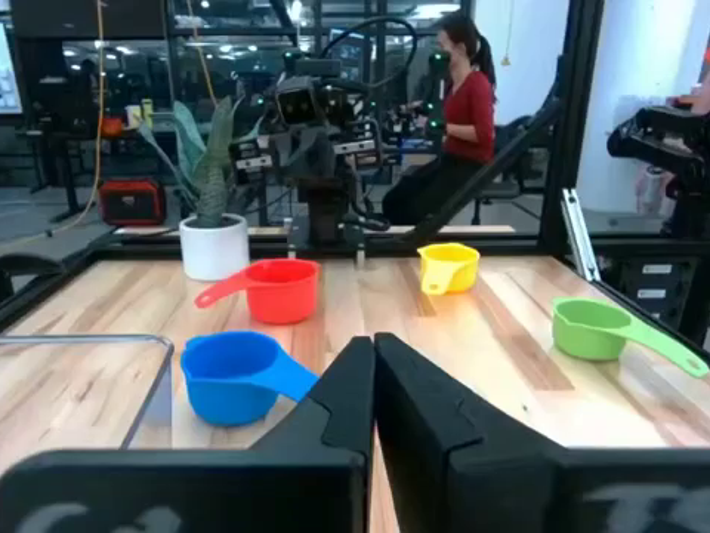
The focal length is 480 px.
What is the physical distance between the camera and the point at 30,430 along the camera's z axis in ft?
1.181

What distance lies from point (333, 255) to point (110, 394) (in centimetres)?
41.1

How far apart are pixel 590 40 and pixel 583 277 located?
324 mm

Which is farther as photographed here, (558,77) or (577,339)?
(558,77)

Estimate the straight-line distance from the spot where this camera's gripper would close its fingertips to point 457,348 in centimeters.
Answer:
40.8

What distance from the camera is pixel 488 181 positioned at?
738 millimetres

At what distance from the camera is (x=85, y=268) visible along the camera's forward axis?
68.9 centimetres

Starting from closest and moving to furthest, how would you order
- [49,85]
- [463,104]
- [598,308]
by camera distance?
1. [598,308]
2. [463,104]
3. [49,85]

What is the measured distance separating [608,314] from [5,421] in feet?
1.854

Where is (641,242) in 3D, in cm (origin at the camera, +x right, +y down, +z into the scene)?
(46.3, -3.9, 80.0)

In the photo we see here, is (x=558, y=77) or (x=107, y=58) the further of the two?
(x=107, y=58)

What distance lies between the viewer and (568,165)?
743 mm

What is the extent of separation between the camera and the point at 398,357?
91mm

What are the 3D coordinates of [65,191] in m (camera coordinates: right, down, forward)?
(-2.930, -0.758, 4.668)

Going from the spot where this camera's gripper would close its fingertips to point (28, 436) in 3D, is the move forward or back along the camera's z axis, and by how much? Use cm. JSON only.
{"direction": "forward", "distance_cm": 24.3}

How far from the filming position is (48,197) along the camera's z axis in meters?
4.706

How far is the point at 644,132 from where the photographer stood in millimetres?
812

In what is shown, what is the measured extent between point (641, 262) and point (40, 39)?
390.2 centimetres

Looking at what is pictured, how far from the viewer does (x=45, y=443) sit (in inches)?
13.64

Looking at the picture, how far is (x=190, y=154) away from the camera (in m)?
0.648

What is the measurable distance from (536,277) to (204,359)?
1.625 feet

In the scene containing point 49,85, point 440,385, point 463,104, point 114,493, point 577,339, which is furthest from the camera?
point 49,85

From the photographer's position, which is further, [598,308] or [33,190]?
[33,190]

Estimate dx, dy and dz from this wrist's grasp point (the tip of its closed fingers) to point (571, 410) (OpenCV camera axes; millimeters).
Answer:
(175, 99, 295)

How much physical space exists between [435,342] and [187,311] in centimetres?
29.4

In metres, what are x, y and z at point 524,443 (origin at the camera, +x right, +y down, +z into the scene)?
(0.021, 0.022, 0.059)

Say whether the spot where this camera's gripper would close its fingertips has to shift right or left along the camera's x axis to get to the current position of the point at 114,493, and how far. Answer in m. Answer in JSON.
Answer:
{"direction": "left", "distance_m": 0.022}
